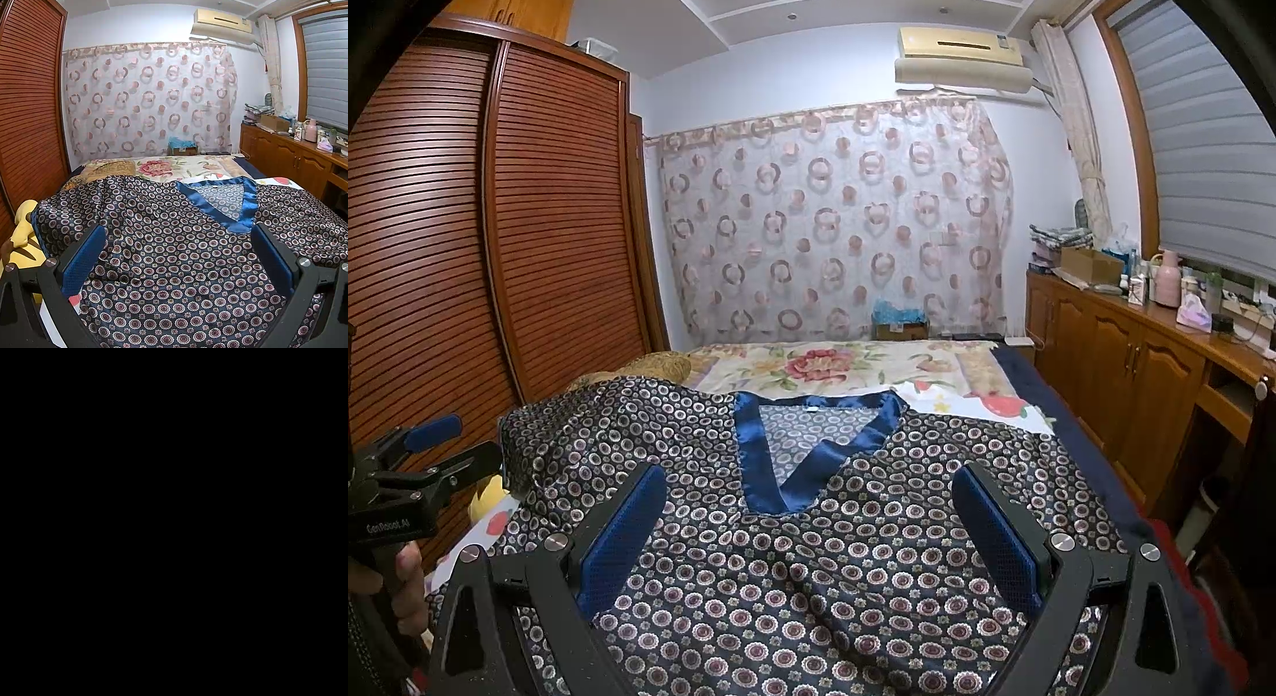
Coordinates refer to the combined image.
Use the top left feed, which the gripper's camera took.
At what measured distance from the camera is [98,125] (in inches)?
80.91

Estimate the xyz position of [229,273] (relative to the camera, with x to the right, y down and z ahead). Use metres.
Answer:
(0.086, 0.153, 0.228)

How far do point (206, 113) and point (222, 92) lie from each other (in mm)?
358

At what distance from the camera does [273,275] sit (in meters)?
0.07

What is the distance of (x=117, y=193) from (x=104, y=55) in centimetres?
220.5

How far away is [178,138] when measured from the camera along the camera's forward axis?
2244 mm

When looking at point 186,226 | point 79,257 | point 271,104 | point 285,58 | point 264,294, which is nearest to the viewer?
point 79,257

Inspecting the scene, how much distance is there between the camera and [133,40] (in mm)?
1695

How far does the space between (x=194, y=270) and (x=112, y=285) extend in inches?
4.96

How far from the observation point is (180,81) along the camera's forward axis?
1983 mm

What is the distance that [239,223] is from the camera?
342 millimetres

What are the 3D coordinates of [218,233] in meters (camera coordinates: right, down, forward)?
(0.086, 0.117, 0.319)

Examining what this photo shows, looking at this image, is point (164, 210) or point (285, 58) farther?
point (285, 58)

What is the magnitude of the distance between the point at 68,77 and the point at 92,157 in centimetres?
118.4

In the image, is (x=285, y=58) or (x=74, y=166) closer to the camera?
(x=285, y=58)

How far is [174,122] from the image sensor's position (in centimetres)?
217.2

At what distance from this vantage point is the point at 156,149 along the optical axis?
2.27 m
